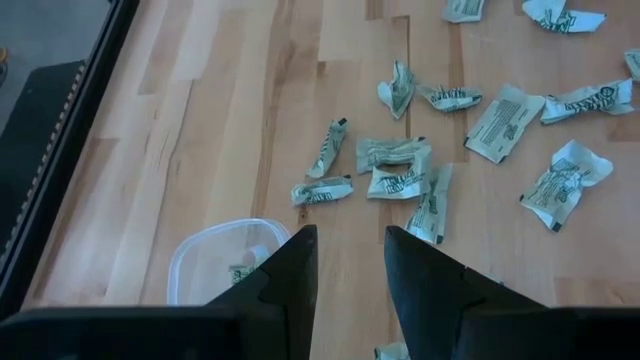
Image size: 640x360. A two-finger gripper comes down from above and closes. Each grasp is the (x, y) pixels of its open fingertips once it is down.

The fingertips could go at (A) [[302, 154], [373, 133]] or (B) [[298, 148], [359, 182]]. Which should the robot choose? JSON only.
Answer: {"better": "A", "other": "blocked"}

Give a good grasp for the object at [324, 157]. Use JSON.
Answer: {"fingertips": [[314, 146], [351, 160]]}

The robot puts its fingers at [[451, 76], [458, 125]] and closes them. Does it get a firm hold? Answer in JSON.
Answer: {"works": true}

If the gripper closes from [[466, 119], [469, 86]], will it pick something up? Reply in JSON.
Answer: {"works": true}

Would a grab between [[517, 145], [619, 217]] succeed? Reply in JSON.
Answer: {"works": true}

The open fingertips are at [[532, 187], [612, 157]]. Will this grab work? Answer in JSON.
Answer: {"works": false, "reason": "slips"}

